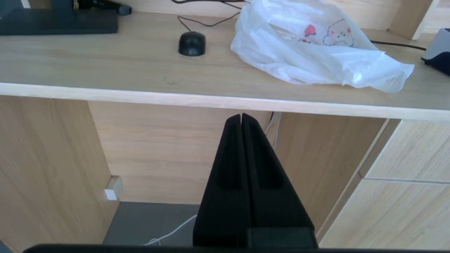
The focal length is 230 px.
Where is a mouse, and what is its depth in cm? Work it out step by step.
Position in the image: (193, 39)
Endpoints: (179, 43), (205, 43)
Apparent span = 205 − 179 = 26 px
Physical span ≈ 4.9 cm
Distance from the camera = focal length × physical span / apparent span = 230 × 4.9 / 26 = 43.3 cm
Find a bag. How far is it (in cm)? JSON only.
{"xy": [310, 46], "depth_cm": 30.1}
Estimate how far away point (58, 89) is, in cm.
28.4
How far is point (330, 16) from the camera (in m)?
0.497
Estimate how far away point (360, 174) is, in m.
0.400
